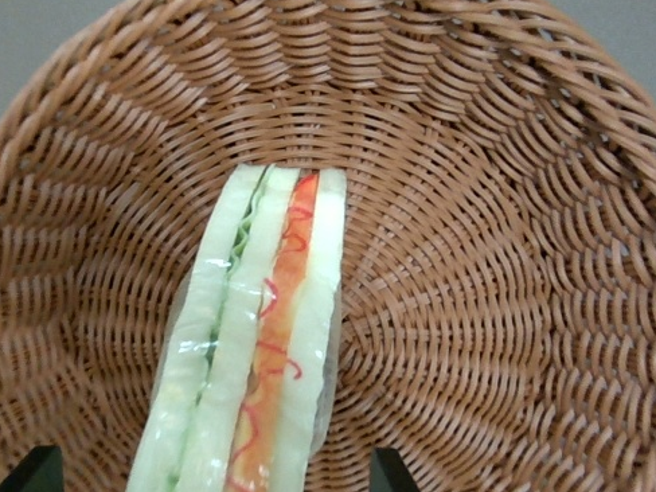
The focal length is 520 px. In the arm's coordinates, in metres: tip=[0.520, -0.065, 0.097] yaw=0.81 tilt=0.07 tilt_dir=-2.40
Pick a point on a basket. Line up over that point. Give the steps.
Basket: at (526, 230)
Spot straight below the gripper: (220, 456)
Error right in the image ≈ 0.124 m
Error up in the image ≈ 0.066 m
Image right, in the arm's axes = (cos(yaw), sin(yaw)) = (cos(0.81), sin(0.81)) = (0.689, 0.724)
Image up, in the arm's axes = (-sin(yaw), cos(yaw)) = (-0.724, 0.689)
Move = error right × image right + error up × image up = 0.124 × (0.689, 0.724) + 0.066 × (-0.724, 0.689) = (0.038, 0.135) m
Target = tip + move = (0.520, -0.065) + (0.038, 0.135) = (0.558, 0.070) m
Distance to move = √(0.038² + 0.135²) = 0.140 m
Lined up before the move (within 0.02 m)? 0.140 ≥ 0.02, so no
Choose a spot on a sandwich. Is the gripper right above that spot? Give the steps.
Sandwich: at (248, 402)
Spot straight below the gripper: (220, 456)
Error right in the image ≈ 0.010 m
Error up in the image ≈ 0.020 m
Image right, in the arm's axes = (cos(yaw), sin(yaw)) = (cos(0.81), sin(0.81)) = (0.689, 0.724)
Image up, in the arm's axes = (-sin(yaw), cos(yaw)) = (-0.724, 0.689)
Move = error right × image right + error up × image up = 0.010 × (0.689, 0.724) + 0.020 × (-0.724, 0.689) = (-0.008, 0.021) m
Target = tip + move = (0.520, -0.065) + (-0.008, 0.021) = (0.512, -0.044) m
Distance to move = √((-0.008)² + 0.021²) = 0.022 m
Lined up (within 0.02 m)? 0.022 ≥ 0.02, so no
